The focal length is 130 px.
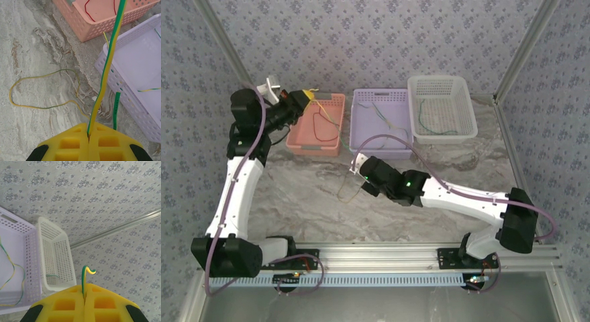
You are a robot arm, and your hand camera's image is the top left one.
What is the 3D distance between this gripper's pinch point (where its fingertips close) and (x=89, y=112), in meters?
0.201

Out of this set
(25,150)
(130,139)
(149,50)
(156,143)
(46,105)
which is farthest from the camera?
(149,50)

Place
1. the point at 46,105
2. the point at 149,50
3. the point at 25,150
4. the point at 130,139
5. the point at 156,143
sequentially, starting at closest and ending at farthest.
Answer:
the point at 130,139, the point at 25,150, the point at 46,105, the point at 156,143, the point at 149,50

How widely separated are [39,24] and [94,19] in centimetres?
16.1

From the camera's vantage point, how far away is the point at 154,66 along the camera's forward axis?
1.301 feet

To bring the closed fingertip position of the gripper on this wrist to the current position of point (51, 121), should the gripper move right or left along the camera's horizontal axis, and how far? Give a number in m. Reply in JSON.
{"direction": "left", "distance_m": 0.062}

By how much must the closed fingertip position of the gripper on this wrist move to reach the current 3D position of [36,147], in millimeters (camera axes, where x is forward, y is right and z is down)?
(147, -86, 86)

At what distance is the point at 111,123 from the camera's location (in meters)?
0.297

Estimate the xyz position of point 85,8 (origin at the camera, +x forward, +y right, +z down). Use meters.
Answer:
(0.385, 0.015, -0.212)

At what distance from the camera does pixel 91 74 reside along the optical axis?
32.5 centimetres

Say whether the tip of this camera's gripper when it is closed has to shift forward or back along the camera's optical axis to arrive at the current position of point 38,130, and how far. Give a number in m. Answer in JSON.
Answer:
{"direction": "forward", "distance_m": 0.158}

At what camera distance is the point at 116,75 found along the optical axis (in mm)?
274

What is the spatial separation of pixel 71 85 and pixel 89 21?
0.141 metres

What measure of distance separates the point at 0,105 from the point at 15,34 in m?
0.161

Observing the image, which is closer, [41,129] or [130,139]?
[130,139]

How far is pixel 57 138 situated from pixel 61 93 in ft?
0.713

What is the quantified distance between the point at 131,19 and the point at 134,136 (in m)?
0.334

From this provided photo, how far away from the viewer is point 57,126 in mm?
262

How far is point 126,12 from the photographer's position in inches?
12.35

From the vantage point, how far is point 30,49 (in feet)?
0.982

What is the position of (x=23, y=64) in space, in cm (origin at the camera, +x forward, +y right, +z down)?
(28.3, -12.1, -3.3)

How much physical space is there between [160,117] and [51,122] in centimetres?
28.4

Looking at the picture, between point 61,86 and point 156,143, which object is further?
point 156,143

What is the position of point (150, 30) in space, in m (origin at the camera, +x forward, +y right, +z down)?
(0.447, 0.248, -0.177)

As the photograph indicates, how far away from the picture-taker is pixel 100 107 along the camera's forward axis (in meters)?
0.302

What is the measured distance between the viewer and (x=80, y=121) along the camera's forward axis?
0.279 metres

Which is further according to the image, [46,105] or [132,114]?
[132,114]
